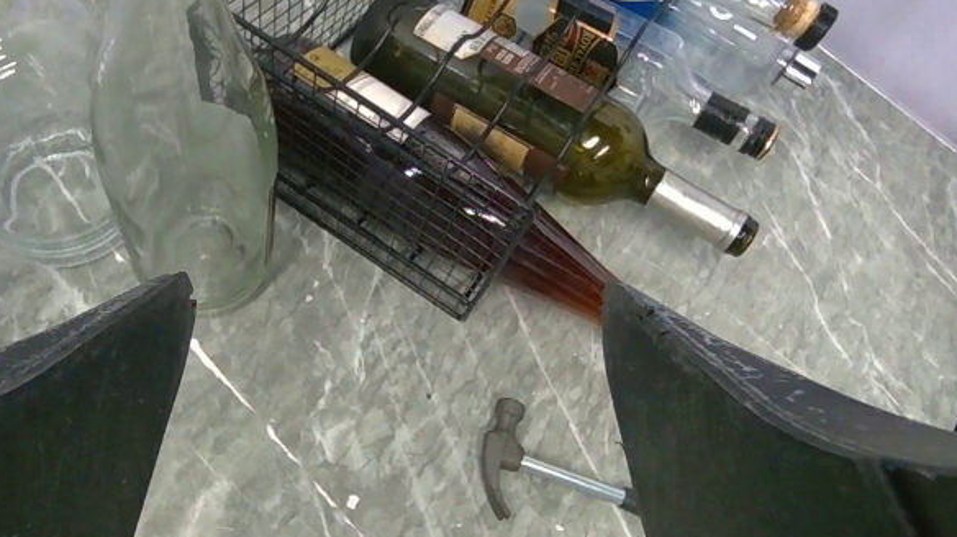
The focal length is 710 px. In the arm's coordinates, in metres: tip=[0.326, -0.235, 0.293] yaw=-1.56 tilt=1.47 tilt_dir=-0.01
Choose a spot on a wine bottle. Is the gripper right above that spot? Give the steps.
Wine bottle: at (408, 31)
Going straight down, the gripper lands at: (314, 522)
Error right in the picture: about 0.029 m
Error up in the picture: about 0.289 m
Picture right, in the arm's axes = (cos(yaw), sin(yaw)) = (cos(-1.56), sin(-1.56)) = (0.011, -1.000)
Picture up, in the arm's axes = (-sin(yaw), cos(yaw)) = (1.000, 0.011)
Move = error right * picture right + error up * picture up = 0.029 * (0.011, -1.000) + 0.289 * (1.000, 0.011) = (0.289, -0.026) m
New position = tip + move = (0.326, -0.235) + (0.289, -0.026) = (0.615, -0.261) m
Distance to move = sqrt(0.289^2 + (-0.026)^2) = 0.290 m
Lined up (within 0.02 m)? 0.290 >= 0.02, so no
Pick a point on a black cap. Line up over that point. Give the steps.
Black cap: at (828, 12)
Going straight down, the gripper lands at: (314, 522)
Error right in the picture: about 0.262 m
Error up in the picture: about 0.256 m
Picture right, in the arm's axes = (cos(yaw), sin(yaw)) = (cos(-1.56), sin(-1.56)) = (0.011, -1.000)
Picture up, in the arm's axes = (-sin(yaw), cos(yaw)) = (1.000, 0.011)
Move = error right * picture right + error up * picture up = 0.262 * (0.011, -1.000) + 0.256 * (1.000, 0.011) = (0.259, -0.259) m
New position = tip + move = (0.326, -0.235) + (0.259, -0.259) = (0.585, -0.494) m
Distance to move = sqrt(0.259^2 + (-0.259)^2) = 0.366 m
Lined up to begin with (within 0.02 m)? 0.366 >= 0.02, so no
